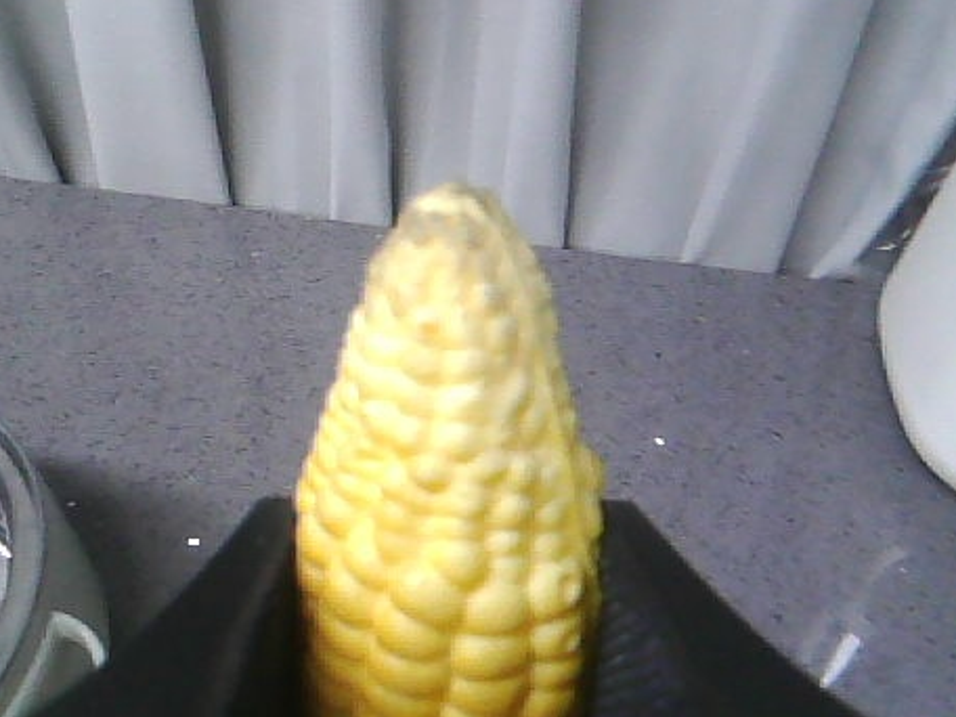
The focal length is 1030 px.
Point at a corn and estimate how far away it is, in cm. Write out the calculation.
Location: (447, 491)
Edge pixels: (298, 518), (598, 520)
Size in pixels = sqrt((598 - 298)^2 + (520 - 518)^2) = 300 px
Physical size ≈ 3.1 cm
Depth = focal length * physical size / size in pixels = 1030 * 3.1 / 300 = 10.6 cm
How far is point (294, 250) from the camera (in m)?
0.736
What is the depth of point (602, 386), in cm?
65.8
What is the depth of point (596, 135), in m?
0.678
